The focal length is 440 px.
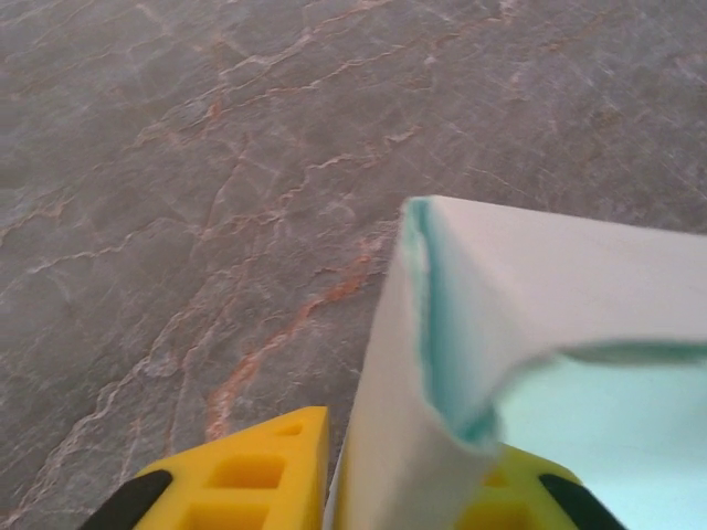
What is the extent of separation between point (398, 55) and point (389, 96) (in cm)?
2.3

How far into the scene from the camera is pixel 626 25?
20.6 centimetres

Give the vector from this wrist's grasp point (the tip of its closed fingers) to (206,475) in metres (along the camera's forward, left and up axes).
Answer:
(-0.030, 0.022, 0.004)

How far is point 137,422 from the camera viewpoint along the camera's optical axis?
133mm

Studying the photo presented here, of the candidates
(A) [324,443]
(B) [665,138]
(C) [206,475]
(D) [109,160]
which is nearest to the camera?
(C) [206,475]

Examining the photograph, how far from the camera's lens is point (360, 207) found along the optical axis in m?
0.164

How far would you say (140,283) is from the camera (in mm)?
148

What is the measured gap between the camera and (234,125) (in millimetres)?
172

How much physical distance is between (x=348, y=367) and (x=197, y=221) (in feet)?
0.246

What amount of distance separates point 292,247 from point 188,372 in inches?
2.13

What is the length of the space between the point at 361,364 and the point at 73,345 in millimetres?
94

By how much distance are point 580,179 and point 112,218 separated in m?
0.181

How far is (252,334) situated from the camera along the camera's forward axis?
0.145 m

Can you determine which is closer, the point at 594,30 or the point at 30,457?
the point at 30,457

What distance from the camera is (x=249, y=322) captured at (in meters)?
0.146

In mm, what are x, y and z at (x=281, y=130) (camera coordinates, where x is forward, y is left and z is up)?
(172, 27, 54)

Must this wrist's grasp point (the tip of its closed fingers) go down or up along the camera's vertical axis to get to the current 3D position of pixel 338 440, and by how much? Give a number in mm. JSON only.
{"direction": "down", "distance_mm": 20}

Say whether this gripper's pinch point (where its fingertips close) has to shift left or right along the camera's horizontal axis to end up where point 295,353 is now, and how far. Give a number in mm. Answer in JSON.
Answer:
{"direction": "left", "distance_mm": 19}

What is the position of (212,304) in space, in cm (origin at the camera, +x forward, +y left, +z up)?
(14.7, 4.6, -1.3)

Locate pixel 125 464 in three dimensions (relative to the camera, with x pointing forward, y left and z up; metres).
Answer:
(0.129, 0.067, -0.060)

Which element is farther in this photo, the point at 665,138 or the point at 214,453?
the point at 665,138

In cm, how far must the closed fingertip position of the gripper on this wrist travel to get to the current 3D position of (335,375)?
4.9

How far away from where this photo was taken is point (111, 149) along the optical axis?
0.538 feet

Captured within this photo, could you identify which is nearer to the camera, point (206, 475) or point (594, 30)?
point (206, 475)

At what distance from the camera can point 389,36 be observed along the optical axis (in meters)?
0.193

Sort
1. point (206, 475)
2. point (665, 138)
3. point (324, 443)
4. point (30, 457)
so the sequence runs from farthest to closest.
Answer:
point (665, 138)
point (30, 457)
point (324, 443)
point (206, 475)

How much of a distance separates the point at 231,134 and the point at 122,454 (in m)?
0.118
